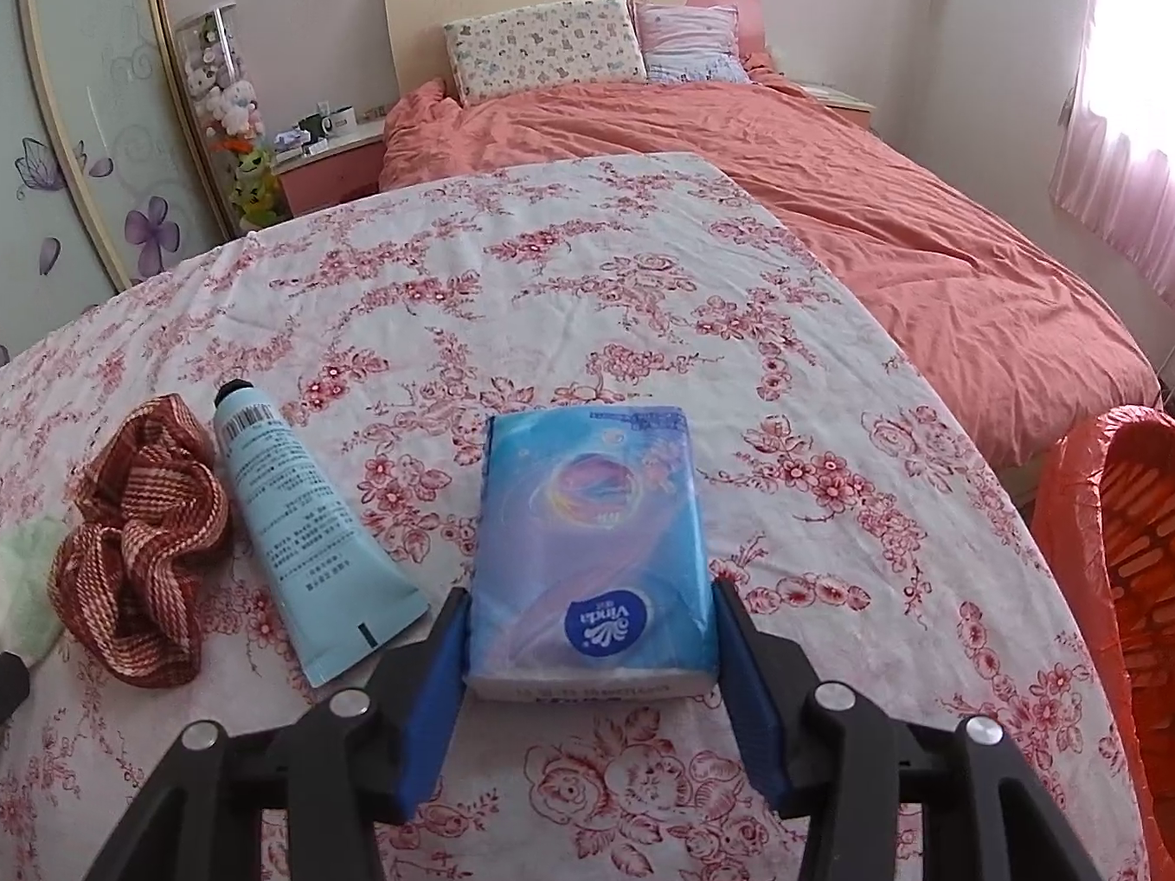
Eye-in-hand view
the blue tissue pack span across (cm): 5.0
